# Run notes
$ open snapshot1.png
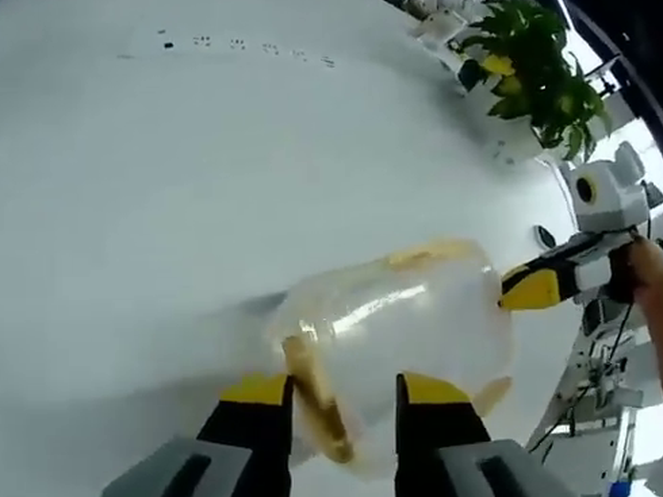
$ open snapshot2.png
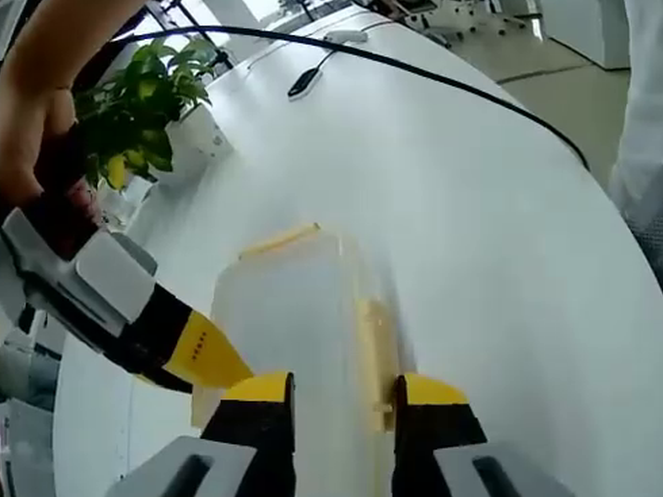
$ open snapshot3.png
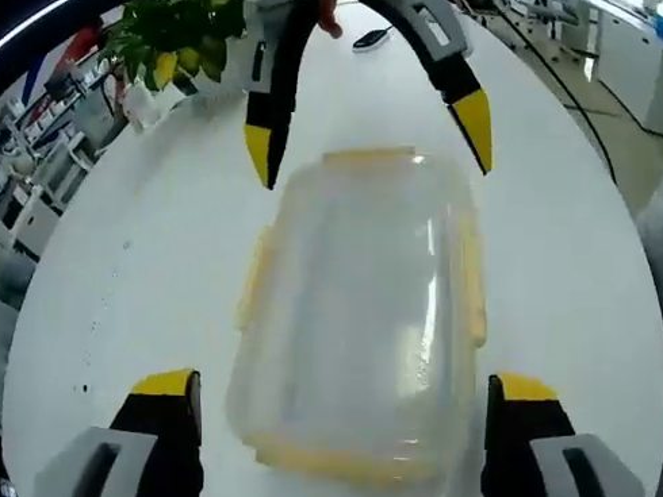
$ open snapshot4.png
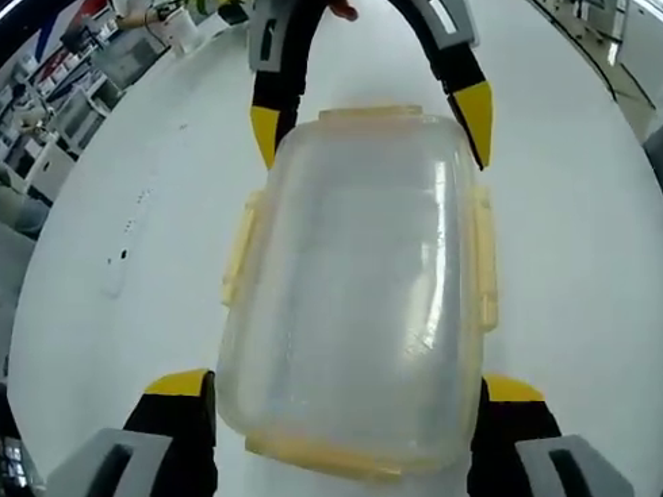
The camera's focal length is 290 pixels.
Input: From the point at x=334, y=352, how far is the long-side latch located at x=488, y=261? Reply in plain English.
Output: A string stretched from the point at x=334, y=352 to the long-side latch located at x=488, y=261 would measure 0.067 m.
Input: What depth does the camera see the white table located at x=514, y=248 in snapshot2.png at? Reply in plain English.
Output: From where the picture was taken, the white table located at x=514, y=248 in snapshot2.png is about 0.179 m away.
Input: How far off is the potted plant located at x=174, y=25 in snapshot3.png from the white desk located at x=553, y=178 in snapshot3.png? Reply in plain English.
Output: Straight-line distance, the white desk located at x=553, y=178 in snapshot3.png to the potted plant located at x=174, y=25 in snapshot3.png: 0.575 m.
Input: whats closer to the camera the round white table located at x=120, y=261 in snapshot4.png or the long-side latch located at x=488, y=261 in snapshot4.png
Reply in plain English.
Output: For the round white table located at x=120, y=261 in snapshot4.png versus the long-side latch located at x=488, y=261 in snapshot4.png, closer to the camera is the long-side latch.
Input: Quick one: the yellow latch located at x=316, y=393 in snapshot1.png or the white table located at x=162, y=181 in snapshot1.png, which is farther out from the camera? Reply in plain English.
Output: Ranking the white table located at x=162, y=181 in snapshot1.png and the yellow latch located at x=316, y=393 in snapshot1.png by depth, the farther comes out as the white table.
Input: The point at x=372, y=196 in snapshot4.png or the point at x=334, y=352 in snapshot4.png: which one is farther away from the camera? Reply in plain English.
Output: Between the point at x=372, y=196 in snapshot4.png and the point at x=334, y=352 in snapshot4.png, the one lying at greater depth is the point at x=372, y=196 in snapshot4.png.
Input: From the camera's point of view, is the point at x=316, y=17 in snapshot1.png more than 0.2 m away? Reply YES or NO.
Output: YES.
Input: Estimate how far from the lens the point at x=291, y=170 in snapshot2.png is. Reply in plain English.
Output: The point at x=291, y=170 in snapshot2.png lies at roughly 0.371 m from the camera.
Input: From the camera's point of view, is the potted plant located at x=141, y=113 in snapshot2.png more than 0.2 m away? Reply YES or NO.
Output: YES.
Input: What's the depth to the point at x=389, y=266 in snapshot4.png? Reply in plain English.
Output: The range from the camera to the point at x=389, y=266 in snapshot4.png is 0.103 m.
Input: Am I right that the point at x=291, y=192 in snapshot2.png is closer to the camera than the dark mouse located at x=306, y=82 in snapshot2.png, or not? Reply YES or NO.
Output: YES.
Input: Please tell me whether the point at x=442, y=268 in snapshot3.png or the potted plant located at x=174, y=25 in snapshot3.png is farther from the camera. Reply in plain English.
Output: Seen from the camera, of the point at x=442, y=268 in snapshot3.png and the potted plant located at x=174, y=25 in snapshot3.png the further one is the potted plant located at x=174, y=25 in snapshot3.png.
